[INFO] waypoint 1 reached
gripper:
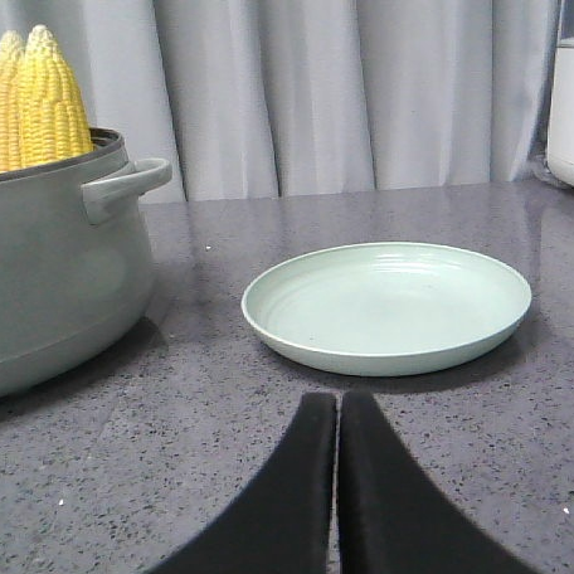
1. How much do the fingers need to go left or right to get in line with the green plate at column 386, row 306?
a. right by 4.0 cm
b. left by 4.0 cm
a
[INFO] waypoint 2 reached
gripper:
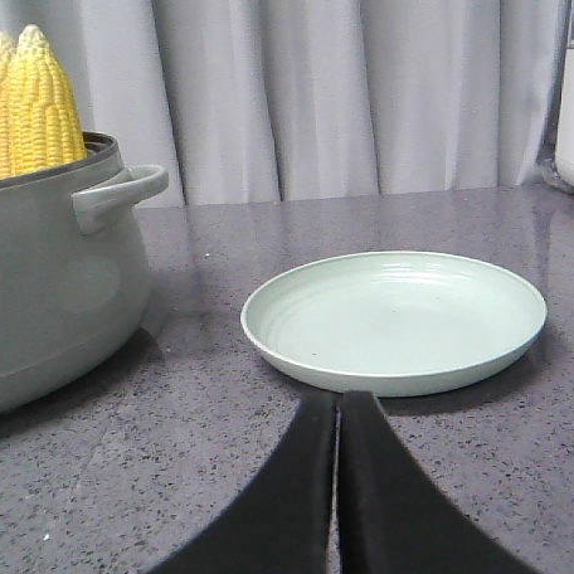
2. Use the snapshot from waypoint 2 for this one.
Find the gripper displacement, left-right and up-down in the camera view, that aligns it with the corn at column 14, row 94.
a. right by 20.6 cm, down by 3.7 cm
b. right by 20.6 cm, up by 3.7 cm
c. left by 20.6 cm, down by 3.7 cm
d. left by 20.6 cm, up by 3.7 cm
d
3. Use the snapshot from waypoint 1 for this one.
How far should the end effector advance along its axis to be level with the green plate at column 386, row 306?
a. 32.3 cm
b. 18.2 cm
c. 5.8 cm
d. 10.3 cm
a
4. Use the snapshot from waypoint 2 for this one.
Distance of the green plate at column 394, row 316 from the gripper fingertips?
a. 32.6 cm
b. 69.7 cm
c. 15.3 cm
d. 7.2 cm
a
